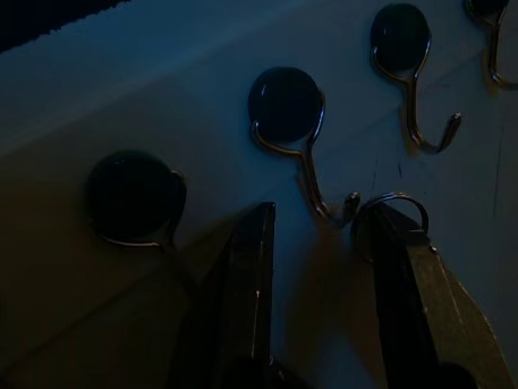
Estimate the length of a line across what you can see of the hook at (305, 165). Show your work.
Physical size ≈ 4.2 cm
Edge pixels: (271, 70), (325, 220)
Size in pixels = √((325 - 271)² + (220 - 70)²) = 159 px
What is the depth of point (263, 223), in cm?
9.7
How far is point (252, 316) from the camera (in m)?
0.07
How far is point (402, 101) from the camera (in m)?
0.13
